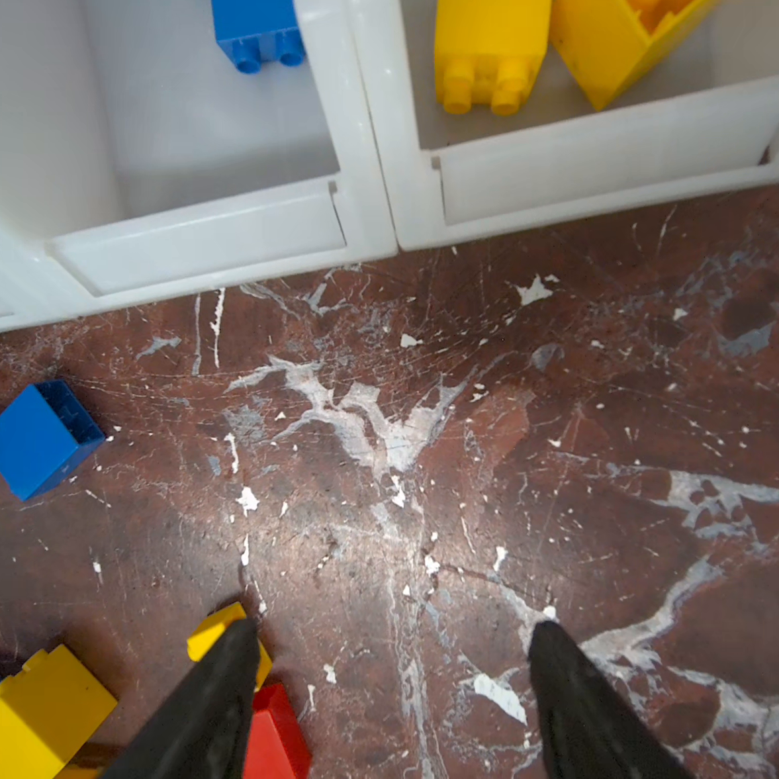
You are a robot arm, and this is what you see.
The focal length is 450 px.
A laser rangefinder at the camera fires one pulse that strikes both the yellow lego at (490, 19) and the blue lego at (44, 433). Does the reflection off the yellow lego at (490, 19) come back later?
No
Taking horizontal pixel position as a number rising toward the right, does the yellow lego at (490, 19) score lower than the blue lego at (44, 433)?
No
Suppose the image is rotated so its left edge becomes the top edge. Would the yellow lego at (490, 19) be above or below the blue lego at (44, 433)?
Below
Is `depth(the yellow lego at (490, 19)) - depth(the blue lego at (44, 433))` positive or negative?
Negative
